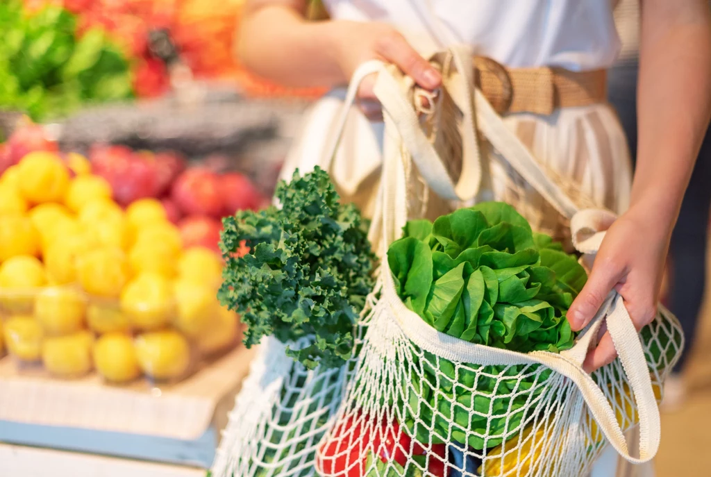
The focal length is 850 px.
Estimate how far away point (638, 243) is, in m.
0.791
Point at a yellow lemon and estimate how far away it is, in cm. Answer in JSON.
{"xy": [148, 300], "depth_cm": 107.5}
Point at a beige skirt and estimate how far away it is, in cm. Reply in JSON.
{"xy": [546, 137], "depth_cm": 96.1}
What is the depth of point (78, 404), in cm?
106.4
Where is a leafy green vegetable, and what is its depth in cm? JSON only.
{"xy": [483, 310], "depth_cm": 75.8}
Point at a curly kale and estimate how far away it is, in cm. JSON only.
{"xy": [299, 269], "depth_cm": 82.6}
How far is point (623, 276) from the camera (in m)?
0.788
